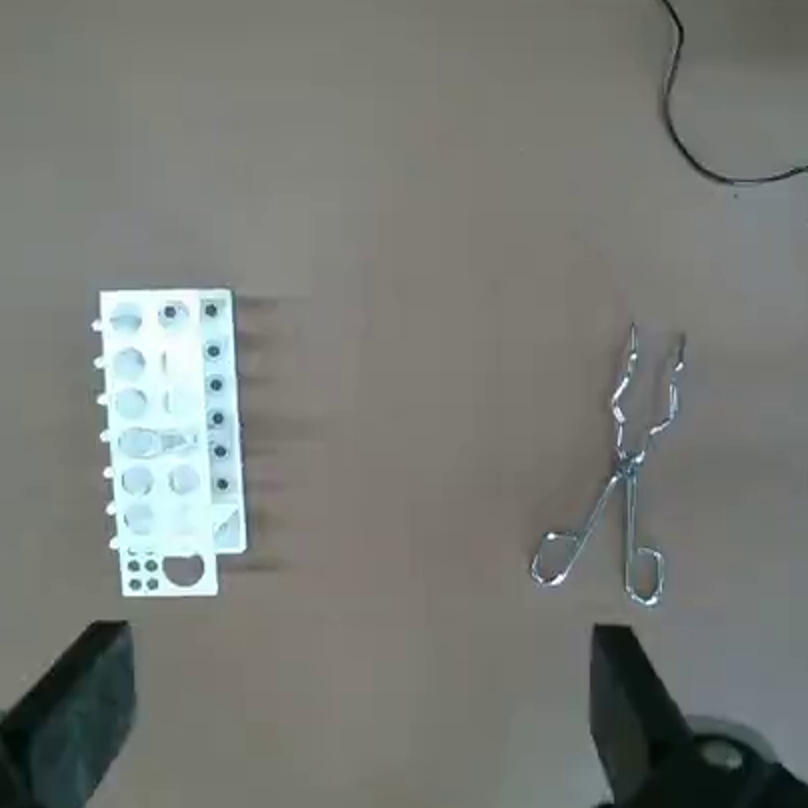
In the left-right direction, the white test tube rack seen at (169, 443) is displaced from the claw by 17.1 centimetres to the left.
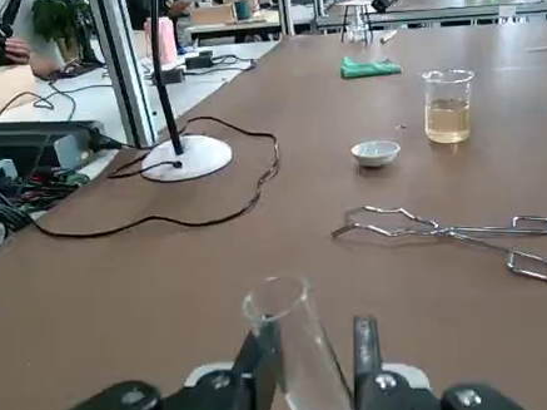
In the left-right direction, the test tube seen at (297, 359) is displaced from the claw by 0.4 centimetres to the left.
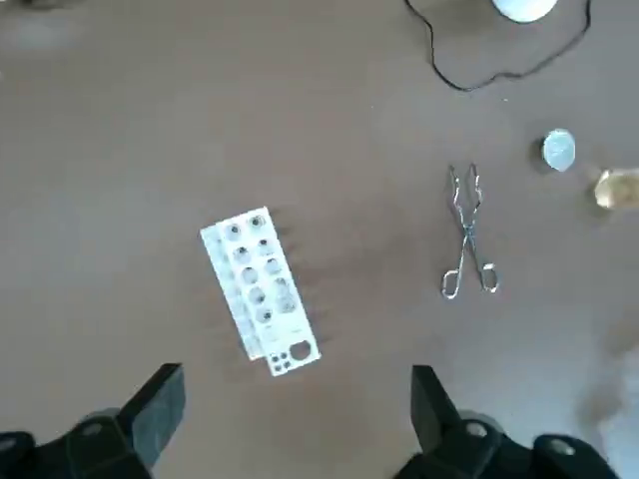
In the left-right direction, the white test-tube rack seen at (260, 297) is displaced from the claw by 7.9 centimetres to the left.
